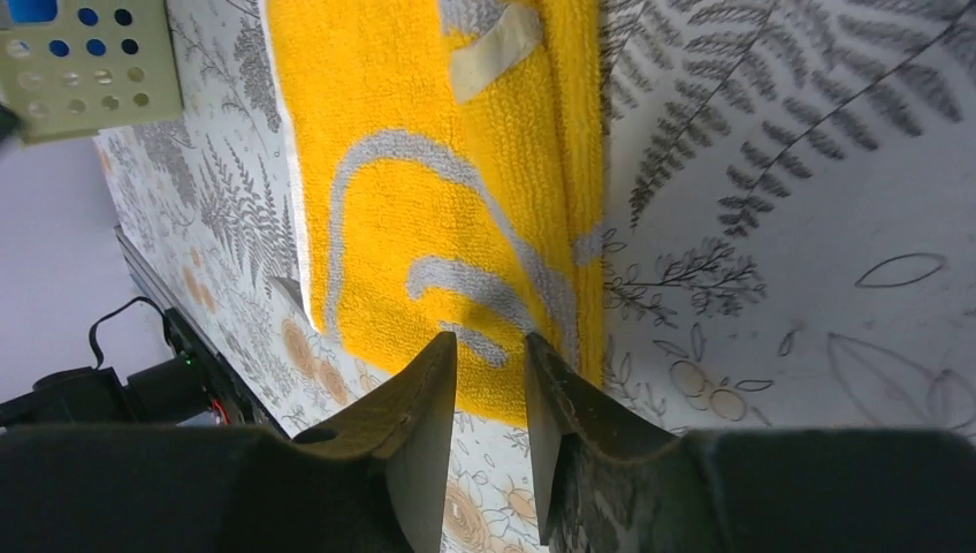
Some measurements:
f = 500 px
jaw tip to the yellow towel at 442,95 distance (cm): 7
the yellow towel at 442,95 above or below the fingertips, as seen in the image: above
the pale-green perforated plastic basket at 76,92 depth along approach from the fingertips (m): 0.16
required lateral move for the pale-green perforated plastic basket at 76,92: left
